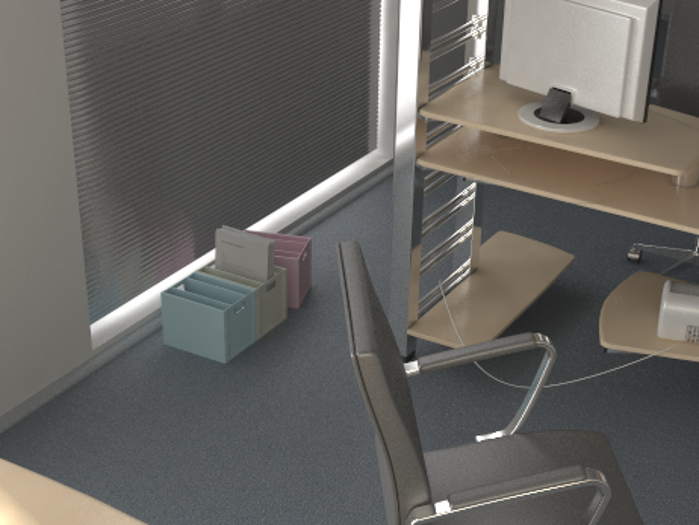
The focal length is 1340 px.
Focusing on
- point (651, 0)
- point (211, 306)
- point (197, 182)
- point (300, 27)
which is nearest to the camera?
point (651, 0)

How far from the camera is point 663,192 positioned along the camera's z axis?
395 centimetres

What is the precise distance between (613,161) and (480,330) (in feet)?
2.32

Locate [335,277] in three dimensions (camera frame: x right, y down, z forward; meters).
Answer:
(-0.05, 0.06, 5.02)

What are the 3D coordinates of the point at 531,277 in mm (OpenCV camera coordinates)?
(648, 52, 4753)

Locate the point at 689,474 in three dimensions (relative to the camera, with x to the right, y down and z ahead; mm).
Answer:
(1013, 631, 3904)

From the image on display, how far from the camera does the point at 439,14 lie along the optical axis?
6022mm

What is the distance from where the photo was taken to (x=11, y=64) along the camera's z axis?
381 centimetres

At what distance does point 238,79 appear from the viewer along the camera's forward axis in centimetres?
490

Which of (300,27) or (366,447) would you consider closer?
(366,447)

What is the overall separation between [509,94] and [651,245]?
1.21 metres

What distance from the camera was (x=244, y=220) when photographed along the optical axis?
16.9 ft

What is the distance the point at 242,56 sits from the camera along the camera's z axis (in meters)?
4.89

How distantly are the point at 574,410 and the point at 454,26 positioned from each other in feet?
8.24

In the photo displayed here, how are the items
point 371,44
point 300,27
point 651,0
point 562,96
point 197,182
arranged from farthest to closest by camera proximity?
point 371,44
point 300,27
point 197,182
point 562,96
point 651,0

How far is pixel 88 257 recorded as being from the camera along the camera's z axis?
14.4 feet

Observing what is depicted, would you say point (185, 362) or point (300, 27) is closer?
point (185, 362)

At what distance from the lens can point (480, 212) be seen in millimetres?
4704

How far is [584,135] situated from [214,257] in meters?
1.66

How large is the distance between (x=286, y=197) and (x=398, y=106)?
136 centimetres

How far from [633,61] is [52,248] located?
180 cm

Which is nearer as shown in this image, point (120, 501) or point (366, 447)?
point (120, 501)

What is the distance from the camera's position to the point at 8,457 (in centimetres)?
395
